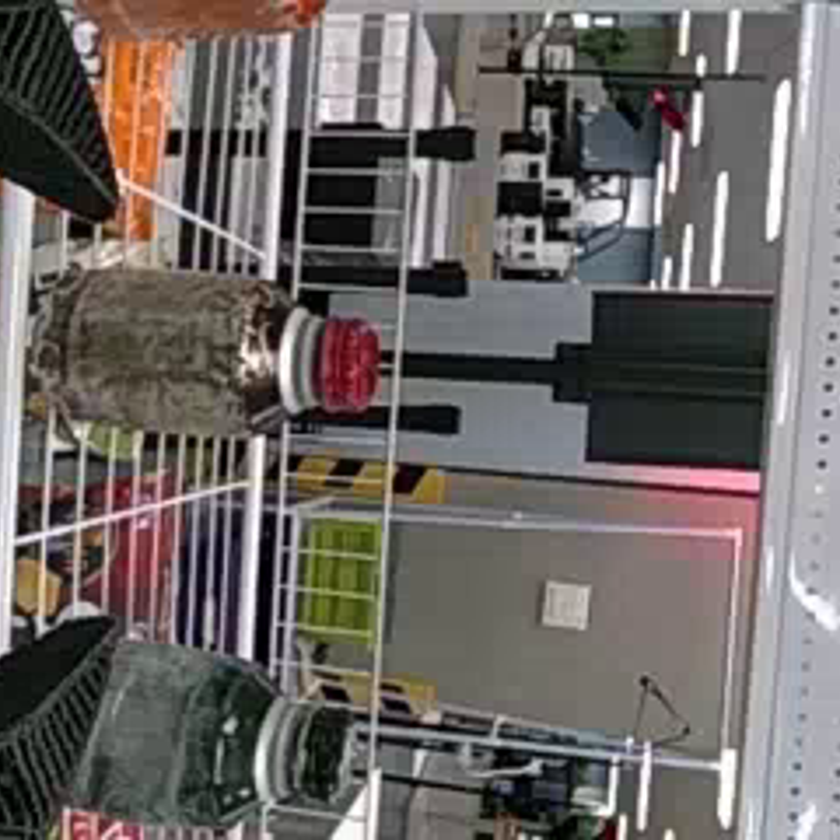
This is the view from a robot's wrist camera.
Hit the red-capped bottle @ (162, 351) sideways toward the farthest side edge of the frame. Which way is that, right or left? Right
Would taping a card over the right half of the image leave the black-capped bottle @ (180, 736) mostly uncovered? Yes
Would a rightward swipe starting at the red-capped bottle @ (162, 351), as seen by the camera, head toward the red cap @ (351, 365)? Yes
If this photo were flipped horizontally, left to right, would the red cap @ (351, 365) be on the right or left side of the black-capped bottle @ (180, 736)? Left
